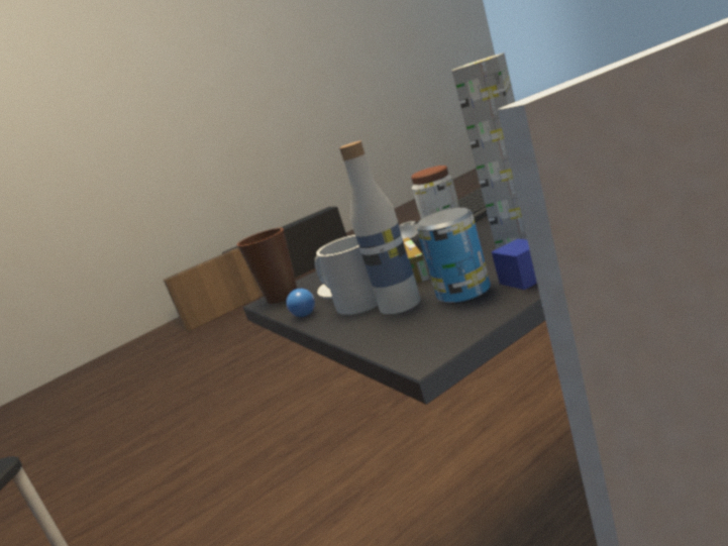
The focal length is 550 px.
Checking: how far is the mug located at <345, 276> from my camera right now? Roughly is fine. -> Depth: 77 cm.
Say whether the cup located at <270, 263> sits closer to the lens than the can located at <453, 255> does. -> No
Looking at this photo, what's the depth of pixel <385, 244>? Roughly is fine. -> 72 cm.
Looking at this photo, what's the depth of the block located at <515, 264>? Roughly is fine. -> I'd estimate 69 cm.
